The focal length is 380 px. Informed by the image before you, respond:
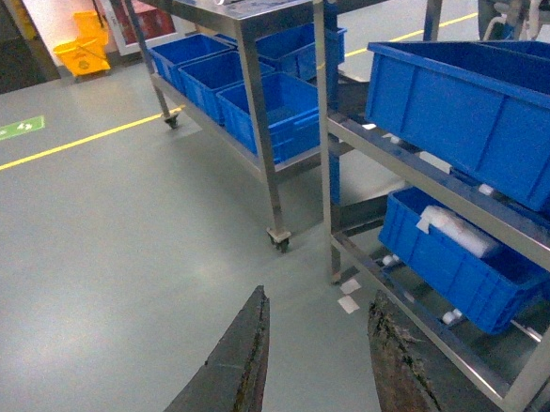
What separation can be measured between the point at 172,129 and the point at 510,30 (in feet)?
6.57

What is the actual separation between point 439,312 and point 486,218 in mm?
714

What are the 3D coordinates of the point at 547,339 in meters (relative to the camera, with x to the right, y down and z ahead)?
(0.448, 0.220, 0.598)

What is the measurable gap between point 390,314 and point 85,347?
58.28 inches

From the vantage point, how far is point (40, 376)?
1.24 m

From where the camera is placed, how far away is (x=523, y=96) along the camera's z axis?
21.83 inches

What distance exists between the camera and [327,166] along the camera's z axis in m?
1.04

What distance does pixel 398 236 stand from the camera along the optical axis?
1072 millimetres

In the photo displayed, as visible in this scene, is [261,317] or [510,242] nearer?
[261,317]

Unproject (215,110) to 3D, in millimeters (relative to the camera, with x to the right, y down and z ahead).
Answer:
(-253, -409, 1624)

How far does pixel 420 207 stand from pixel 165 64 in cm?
152.6

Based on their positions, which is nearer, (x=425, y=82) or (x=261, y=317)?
(x=261, y=317)

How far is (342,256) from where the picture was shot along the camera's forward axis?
147.8 centimetres

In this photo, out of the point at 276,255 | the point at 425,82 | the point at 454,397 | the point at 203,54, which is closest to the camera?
the point at 454,397

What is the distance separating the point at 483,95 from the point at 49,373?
1466 millimetres

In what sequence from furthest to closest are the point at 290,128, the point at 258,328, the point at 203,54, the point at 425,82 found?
the point at 203,54 → the point at 290,128 → the point at 425,82 → the point at 258,328

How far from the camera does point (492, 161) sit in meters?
0.64

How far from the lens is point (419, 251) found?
101.2 centimetres

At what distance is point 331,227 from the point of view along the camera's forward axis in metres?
1.17

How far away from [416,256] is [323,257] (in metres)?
0.50

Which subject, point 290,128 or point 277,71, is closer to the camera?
point 290,128

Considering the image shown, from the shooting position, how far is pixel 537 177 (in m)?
0.57

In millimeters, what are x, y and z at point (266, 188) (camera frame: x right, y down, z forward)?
(-30, -62, 1323)
